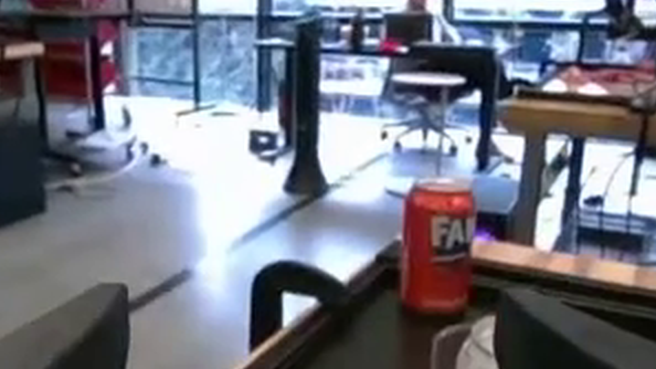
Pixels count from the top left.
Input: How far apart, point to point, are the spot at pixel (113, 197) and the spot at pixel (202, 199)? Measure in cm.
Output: Around 49.1 centimetres.
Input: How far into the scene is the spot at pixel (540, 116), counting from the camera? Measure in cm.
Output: Around 202.4 centimetres.
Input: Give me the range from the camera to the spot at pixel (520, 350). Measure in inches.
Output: Around 4.0 inches.
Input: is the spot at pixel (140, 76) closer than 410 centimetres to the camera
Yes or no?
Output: No.
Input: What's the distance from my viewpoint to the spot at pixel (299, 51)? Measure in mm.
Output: Around 3840 millimetres.
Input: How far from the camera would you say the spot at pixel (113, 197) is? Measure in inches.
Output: Around 149.9 inches.
